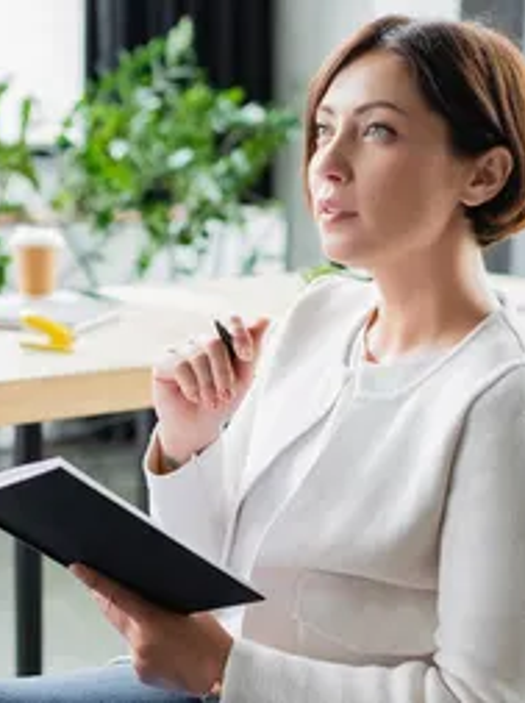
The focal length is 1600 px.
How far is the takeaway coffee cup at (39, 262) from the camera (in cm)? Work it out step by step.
Edge pixels: (36, 226), (36, 299)
Real size: about 11.7 cm
Size in pixels = 299 - 226 = 73 px
Distance = focal length * real size / size in pixels = 1600 * 11.7 / 73 = 256.4 cm
